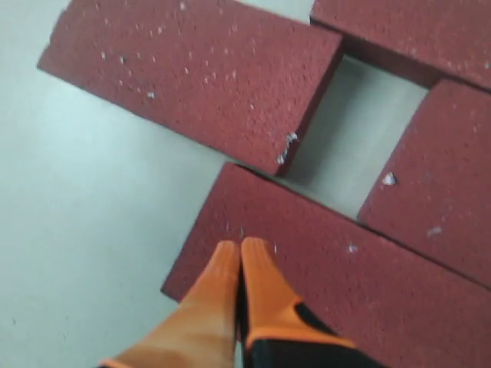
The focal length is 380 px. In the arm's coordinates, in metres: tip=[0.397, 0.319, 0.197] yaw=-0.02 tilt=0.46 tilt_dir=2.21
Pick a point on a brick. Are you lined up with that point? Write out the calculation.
Brick: pixel (411, 313)
Going straight down, the gripper lands at: (304, 213)
Error right in the image ≈ 0.073 m
Error up in the image ≈ -0.064 m
Image right, in the arm's axes = (cos(yaw), sin(yaw)) = (cos(-0.02), sin(-0.02)) = (1.000, -0.020)
Image up, in the arm's axes = (-sin(yaw), cos(yaw)) = (0.020, 1.000)
Move = error right × image right + error up × image up = 0.073 × (1.000, -0.020) + (-0.064) × (0.020, 1.000) = (0.072, -0.065) m
New position = tip + move = (0.397, 0.319) + (0.072, -0.065) = (0.469, 0.254) m
Length of the move = √(0.072² + (-0.065)²) = 0.097 m
Lined up (within 0.02 m)? 0.097 ≥ 0.02, so no
